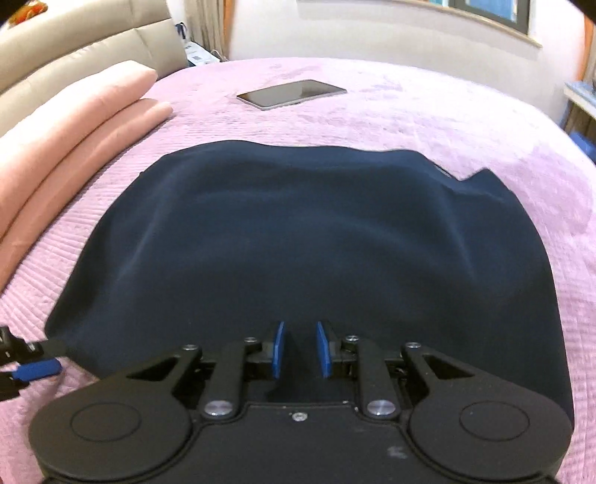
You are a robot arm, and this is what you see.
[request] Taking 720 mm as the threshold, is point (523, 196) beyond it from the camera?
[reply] No.
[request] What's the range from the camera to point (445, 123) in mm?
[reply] 454 mm.
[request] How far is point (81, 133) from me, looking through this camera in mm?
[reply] 381 mm.
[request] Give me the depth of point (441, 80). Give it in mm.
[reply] 755 mm.
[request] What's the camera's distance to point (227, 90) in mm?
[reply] 668 mm.
